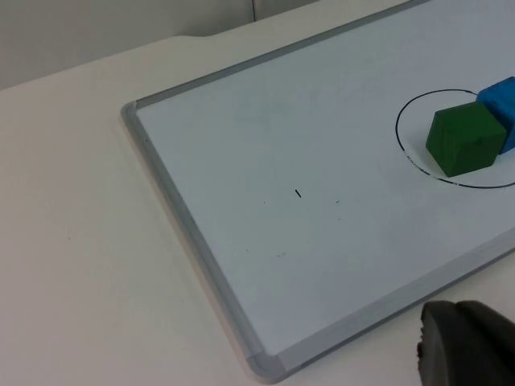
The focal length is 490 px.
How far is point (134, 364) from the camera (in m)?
0.403
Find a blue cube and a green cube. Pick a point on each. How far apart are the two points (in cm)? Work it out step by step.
Blue cube: pixel (497, 96), depth: about 50.2 cm
Green cube: pixel (467, 137), depth: about 47.4 cm
Gap in the image plane: about 6.1 cm
Depth gap = 50.2 - 47.4 = 2.8 cm
Straight-line distance = sqrt(gap in the image plane^2 + depth gap^2) = sqrt(6.1^2 + 2.8^2) = 6.7 cm
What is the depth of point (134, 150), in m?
0.573
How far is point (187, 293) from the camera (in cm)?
44.2
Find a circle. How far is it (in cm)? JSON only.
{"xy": [415, 116], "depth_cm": 57.2}
